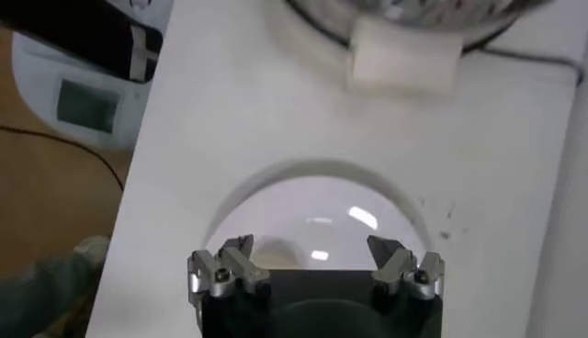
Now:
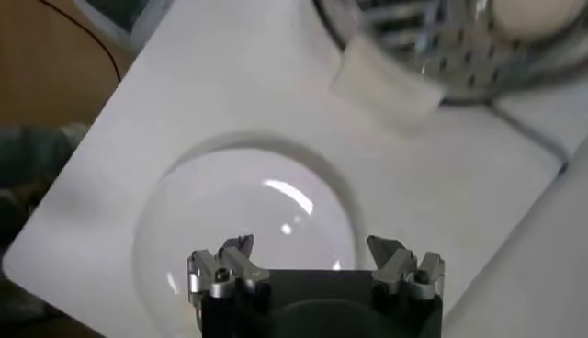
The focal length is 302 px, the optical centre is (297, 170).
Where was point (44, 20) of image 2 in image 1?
[28, 153]
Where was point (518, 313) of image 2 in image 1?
out of view
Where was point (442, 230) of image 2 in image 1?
[493, 189]
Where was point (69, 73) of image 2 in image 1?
[65, 191]
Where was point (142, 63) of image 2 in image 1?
[143, 145]
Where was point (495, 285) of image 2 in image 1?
[574, 221]
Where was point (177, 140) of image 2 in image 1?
[203, 205]
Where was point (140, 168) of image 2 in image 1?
[176, 248]
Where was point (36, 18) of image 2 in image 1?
[20, 154]
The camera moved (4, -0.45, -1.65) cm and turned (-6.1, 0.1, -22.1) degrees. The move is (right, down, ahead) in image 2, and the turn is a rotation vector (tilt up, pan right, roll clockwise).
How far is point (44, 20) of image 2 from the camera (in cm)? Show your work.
Same point in image 1: (28, 153)
Lens distortion: small
With the camera's turn undone = (28, 153) rotated by (6.1, -0.1, 22.1) degrees = (52, 17)
Disparity in x = 52 - 44 = 8 px, too small to triangulate
Depth: about 107.7 cm
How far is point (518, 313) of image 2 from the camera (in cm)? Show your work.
Same point in image 1: out of view, so can't triangulate
Depth: about 38.5 cm
